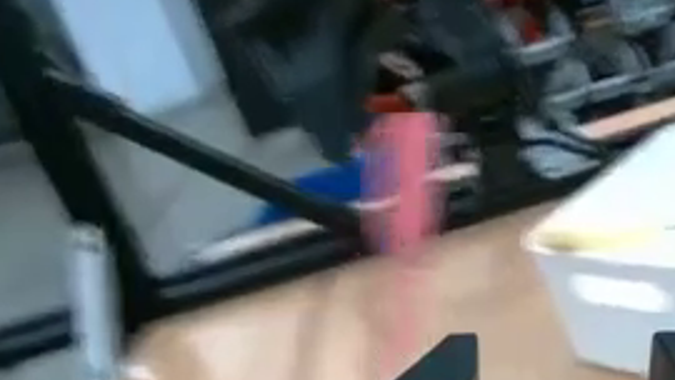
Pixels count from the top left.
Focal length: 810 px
The distance between the lens and the spot at (246,378) is 61.0 cm.
From the camera's viewpoint, the farther of the spot at (416,308) and the spot at (161,351) is the spot at (161,351).
From the lens, the spot at (273,263) is about 75.8 cm away.
